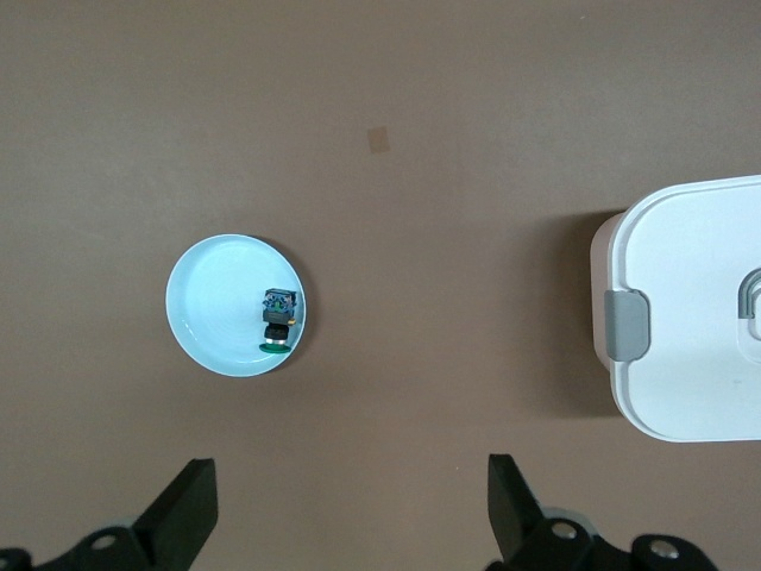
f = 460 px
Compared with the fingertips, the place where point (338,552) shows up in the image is lower.
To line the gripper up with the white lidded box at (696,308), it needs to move 11.3 in right.
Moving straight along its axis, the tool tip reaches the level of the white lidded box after 9.6 in.
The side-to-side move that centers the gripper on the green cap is 4.8 in left.
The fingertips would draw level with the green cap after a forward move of 16.1 in.
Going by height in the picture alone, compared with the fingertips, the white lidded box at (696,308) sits higher.
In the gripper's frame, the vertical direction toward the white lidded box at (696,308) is up.
